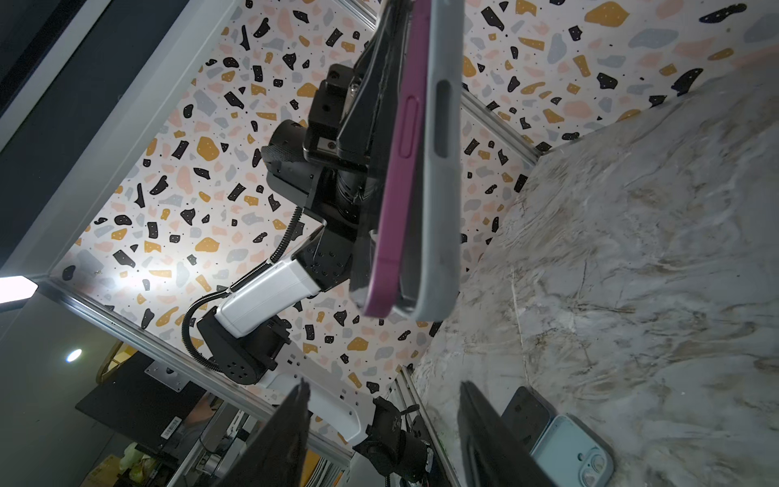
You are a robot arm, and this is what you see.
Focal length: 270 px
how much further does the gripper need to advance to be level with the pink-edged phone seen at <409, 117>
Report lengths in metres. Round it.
0.02
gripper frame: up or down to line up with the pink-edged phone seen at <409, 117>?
up
